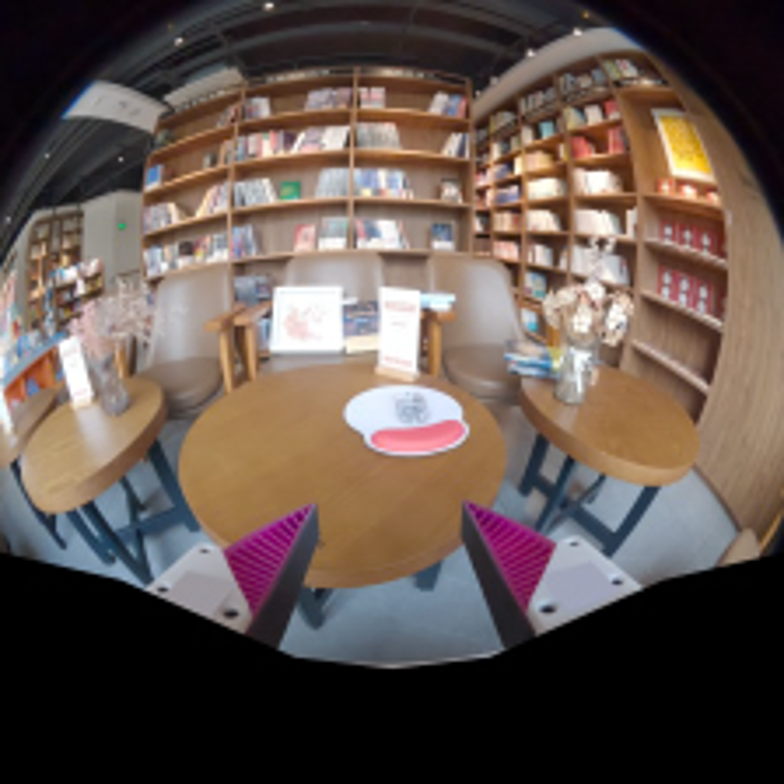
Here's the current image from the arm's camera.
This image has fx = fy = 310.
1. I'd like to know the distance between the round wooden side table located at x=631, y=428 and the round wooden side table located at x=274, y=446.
About 77.2 centimetres
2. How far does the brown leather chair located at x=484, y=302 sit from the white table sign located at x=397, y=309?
About 83.6 centimetres
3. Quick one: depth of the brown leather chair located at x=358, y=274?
About 128.7 centimetres
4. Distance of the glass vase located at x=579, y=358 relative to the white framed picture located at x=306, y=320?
About 101.7 centimetres
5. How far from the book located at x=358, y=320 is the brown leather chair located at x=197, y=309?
About 76.6 centimetres
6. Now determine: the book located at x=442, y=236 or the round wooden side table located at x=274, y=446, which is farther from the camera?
The book
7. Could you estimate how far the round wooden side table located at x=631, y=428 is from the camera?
About 55.4 centimetres
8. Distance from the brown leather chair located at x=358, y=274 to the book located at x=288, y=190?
About 132.6 centimetres
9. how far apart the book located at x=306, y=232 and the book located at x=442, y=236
About 105.3 centimetres
